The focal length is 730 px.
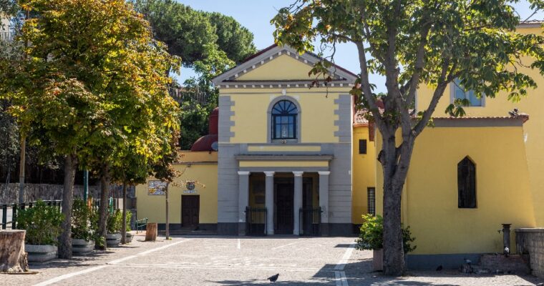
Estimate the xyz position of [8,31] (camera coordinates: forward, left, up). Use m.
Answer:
(48.78, 17.65, 7.50)

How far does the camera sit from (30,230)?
18438 millimetres

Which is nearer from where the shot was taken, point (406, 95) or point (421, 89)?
point (406, 95)

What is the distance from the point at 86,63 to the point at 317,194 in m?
21.0

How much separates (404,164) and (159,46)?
357 inches

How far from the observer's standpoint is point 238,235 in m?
36.7

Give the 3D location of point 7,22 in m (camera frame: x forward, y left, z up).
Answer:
(49.59, 18.00, 8.21)

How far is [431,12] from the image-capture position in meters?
15.2

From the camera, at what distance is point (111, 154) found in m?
19.6

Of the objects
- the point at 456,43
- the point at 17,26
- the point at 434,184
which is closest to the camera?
the point at 456,43

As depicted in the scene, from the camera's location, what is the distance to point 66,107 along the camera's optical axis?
17266mm

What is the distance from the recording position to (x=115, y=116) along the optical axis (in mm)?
19219

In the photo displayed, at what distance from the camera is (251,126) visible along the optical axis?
1484 inches

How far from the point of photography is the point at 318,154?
36.8 m

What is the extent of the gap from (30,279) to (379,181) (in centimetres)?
1023

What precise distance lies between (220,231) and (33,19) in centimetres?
1978

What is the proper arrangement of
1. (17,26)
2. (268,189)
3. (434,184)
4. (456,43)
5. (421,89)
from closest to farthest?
1. (456,43)
2. (434,184)
3. (421,89)
4. (17,26)
5. (268,189)

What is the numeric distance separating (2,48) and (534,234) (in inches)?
1241

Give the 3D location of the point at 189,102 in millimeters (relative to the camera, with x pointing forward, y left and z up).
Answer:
(59375, 6734, 3294)

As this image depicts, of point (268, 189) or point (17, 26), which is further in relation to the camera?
point (268, 189)

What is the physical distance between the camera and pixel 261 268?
18328mm

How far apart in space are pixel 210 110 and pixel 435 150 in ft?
130

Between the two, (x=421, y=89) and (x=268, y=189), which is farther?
(x=268, y=189)
